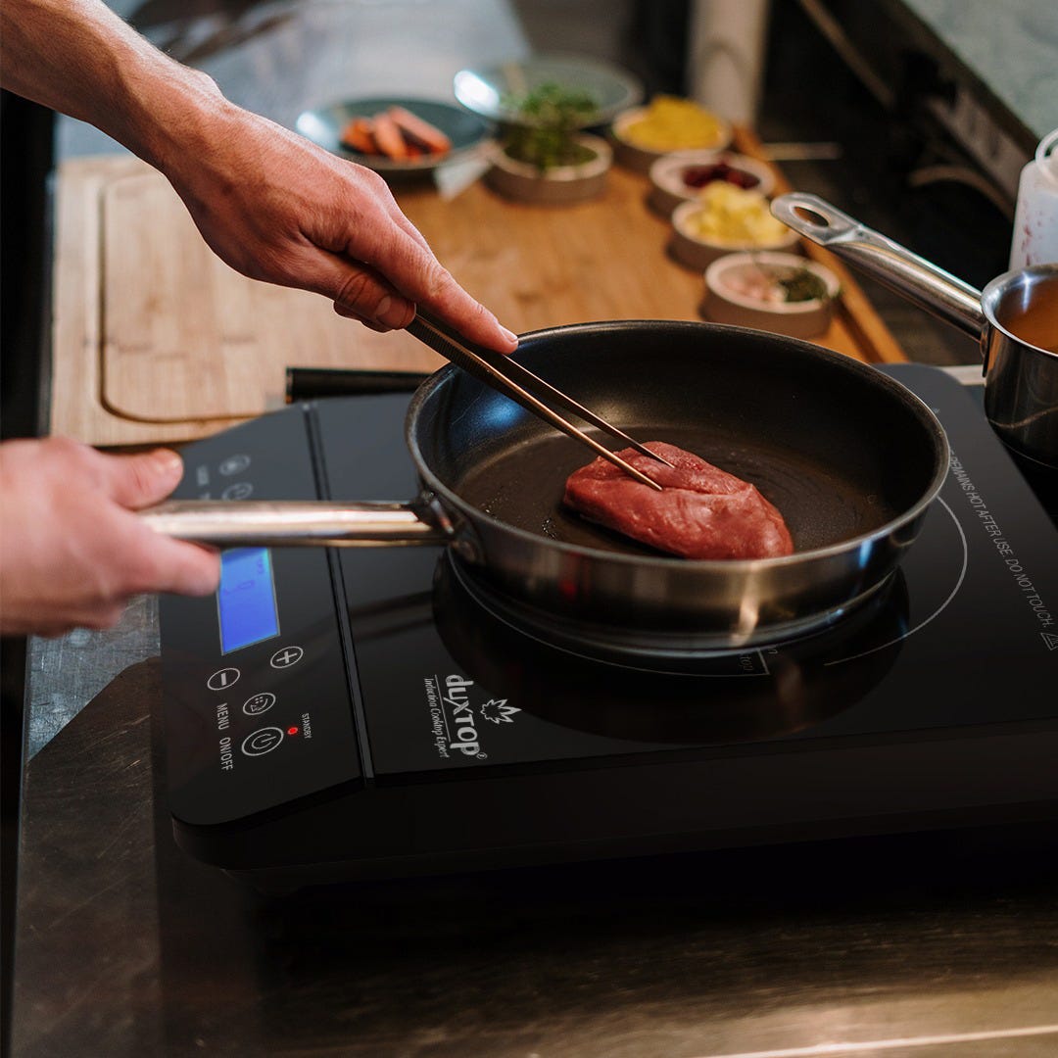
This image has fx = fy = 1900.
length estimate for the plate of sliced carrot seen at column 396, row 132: 16 centimeters
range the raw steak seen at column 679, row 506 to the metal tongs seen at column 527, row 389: 12 centimeters
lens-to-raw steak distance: 84 centimeters
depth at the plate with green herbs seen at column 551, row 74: 167 centimeters
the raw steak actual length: 10 centimeters
